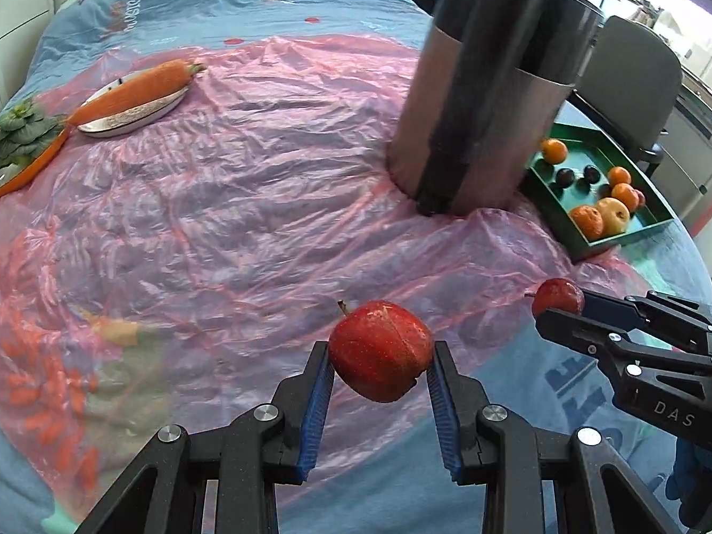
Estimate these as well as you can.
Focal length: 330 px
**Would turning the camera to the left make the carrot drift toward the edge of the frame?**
no

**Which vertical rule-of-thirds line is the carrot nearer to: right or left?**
left

